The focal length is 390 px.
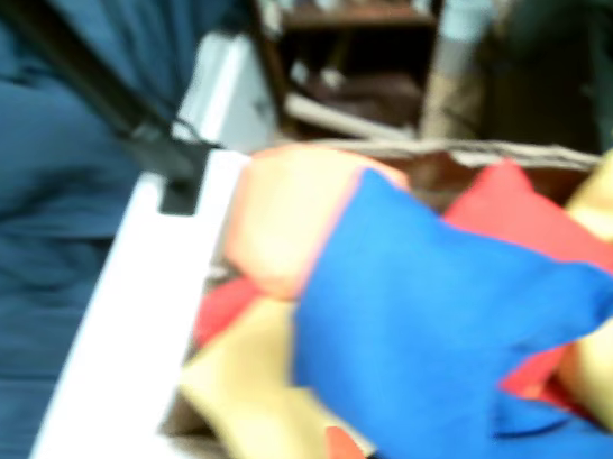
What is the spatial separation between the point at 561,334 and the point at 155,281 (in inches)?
9.20

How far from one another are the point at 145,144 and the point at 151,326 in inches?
4.74

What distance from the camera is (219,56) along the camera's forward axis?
57.8cm

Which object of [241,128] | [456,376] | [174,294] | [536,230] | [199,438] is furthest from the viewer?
[241,128]

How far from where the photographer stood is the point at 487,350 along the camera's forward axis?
107mm

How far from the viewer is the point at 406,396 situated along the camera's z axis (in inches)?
4.49

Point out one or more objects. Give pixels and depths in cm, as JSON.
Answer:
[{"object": "box", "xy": [504, 149], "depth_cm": 15.6}, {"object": "blue bag", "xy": [448, 341], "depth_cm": 11.1}]

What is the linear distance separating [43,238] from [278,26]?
391mm

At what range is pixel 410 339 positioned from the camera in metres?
0.115

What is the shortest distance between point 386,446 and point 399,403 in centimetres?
1.4

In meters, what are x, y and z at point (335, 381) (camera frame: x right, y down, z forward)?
(0.009, 0.049, 0.125)

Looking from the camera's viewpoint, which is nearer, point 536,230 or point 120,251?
point 536,230

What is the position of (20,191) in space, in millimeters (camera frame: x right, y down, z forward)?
(-253, -34, 342)

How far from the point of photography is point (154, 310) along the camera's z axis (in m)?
0.261

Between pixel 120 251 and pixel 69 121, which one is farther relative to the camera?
pixel 69 121

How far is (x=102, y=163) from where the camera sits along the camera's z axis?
1.203ft

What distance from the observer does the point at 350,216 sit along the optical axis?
0.421 feet

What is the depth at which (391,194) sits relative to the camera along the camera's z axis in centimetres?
13.1
